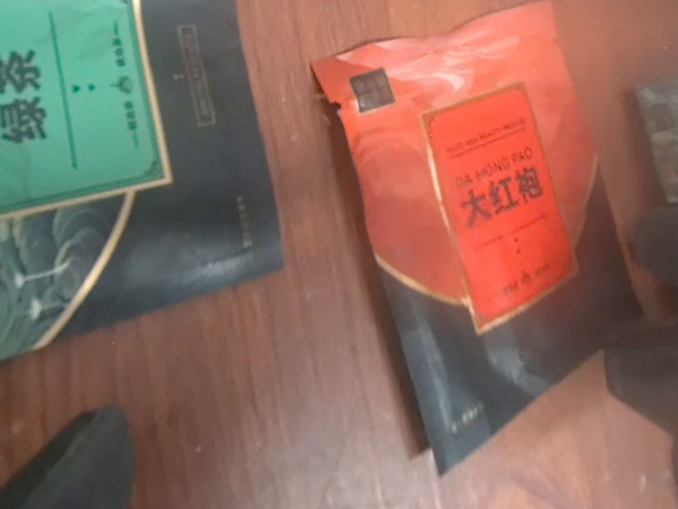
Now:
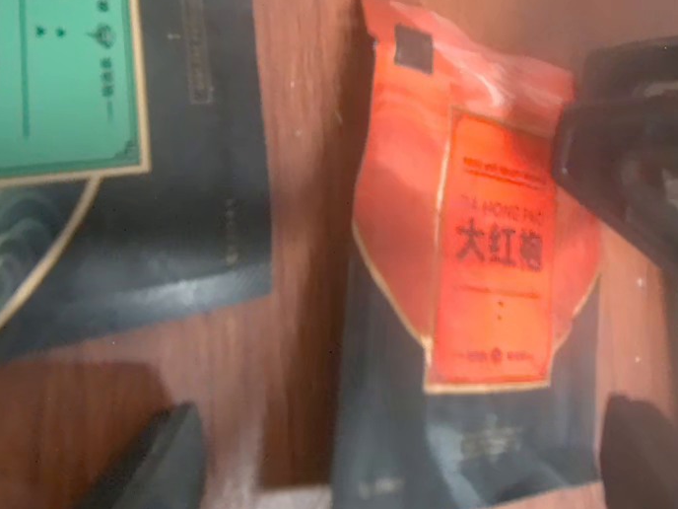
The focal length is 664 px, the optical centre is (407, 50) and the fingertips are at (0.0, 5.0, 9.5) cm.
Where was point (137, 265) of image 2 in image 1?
[172, 255]
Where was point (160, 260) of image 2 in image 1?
[189, 250]
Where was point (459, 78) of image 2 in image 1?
[419, 88]
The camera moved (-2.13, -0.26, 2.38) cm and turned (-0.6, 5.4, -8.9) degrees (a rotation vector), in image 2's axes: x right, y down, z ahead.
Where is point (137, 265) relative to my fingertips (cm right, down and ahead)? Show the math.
Same point in image 1: (172, 255)
Lens distortion: small
Without the rotation = (172, 255) rotated by (0.6, -5.4, 8.9) degrees = (70, 211)
Disparity in x = 70 - 137 = -67 px
Pixels from centre = 70 - 407 = -337 px
Depth = (focal length * move right - pixels from centre * move ahead) / disparity = (664 * (-2.13) - (-337) * 2.38) / (-67) = (-1414.32 - (-802.06)) / (-67) = -612.26 / (-67) = 9.1 cm
Right of the camera ~ -3.7 cm
Down from the camera ~ 2.7 cm
From the fingertips = (right, down, depth) - fingertips = (-3.7, 2.7, 9.1) - (0.0, 5.0, 9.5) = (-3.7, -2.3, -0.4) cm
Would the fingertips close on that exact spot? no
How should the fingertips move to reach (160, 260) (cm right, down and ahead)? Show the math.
Same point in image 1: (189, 250)
Lens distortion: small
Without the rotation = (189, 250) rotated by (0.6, -5.4, 8.9) degrees = (89, 208)
Disparity in x = 89 - 160 = -71 px
Pixels from centre = 89 - 407 = -318 px
Depth = (focal length * move right - pixels from centre * move ahead) / disparity = (664 * (-2.13) - (-318) * 2.38) / (-71) = (-1414.32 - (-756.84)) / (-71) = -657.48 / (-71) = 9.3 cm
Right of the camera ~ -3.4 cm
Down from the camera ~ 2.7 cm
From the fingertips = (right, down, depth) - fingertips = (-3.4, 2.7, 9.3) - (0.0, 5.0, 9.5) = (-3.4, -2.3, -0.2) cm
Would the fingertips close on that exact spot? no
